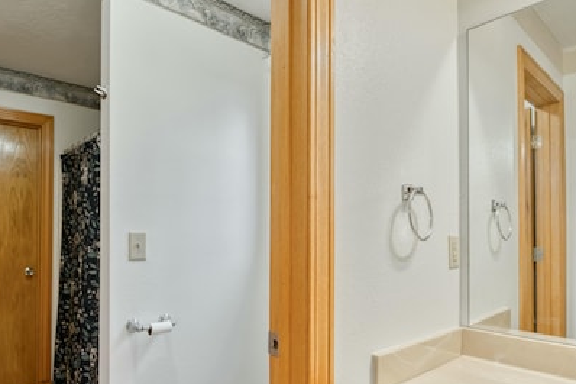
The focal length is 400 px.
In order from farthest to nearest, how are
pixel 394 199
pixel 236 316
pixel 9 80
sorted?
pixel 9 80
pixel 236 316
pixel 394 199

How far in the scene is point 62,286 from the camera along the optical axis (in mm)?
2713

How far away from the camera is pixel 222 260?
205 cm

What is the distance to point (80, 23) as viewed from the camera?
7.59ft

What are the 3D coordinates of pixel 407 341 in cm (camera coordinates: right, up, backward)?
(35, -45, -120)

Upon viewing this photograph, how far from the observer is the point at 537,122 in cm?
150

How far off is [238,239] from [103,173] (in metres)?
0.79

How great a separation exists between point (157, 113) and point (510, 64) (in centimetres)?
139

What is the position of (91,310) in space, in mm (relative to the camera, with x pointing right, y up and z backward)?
(-1071, -645, -2016)

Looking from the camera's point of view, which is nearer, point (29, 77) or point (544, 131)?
point (544, 131)

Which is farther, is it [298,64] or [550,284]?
[550,284]

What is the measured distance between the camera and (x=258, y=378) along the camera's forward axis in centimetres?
216

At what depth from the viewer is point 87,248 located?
216 cm

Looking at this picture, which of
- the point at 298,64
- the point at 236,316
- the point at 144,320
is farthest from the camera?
the point at 236,316

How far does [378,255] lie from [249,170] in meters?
1.25

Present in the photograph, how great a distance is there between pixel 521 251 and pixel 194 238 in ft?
4.40

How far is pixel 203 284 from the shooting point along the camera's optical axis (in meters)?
1.95

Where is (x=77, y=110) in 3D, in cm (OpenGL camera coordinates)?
(-171, 65, -314)

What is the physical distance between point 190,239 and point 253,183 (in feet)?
1.72

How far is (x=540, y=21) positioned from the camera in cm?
149

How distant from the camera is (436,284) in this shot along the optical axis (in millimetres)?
1353

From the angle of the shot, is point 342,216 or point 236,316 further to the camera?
point 236,316

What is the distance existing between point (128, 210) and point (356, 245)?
42.3 inches
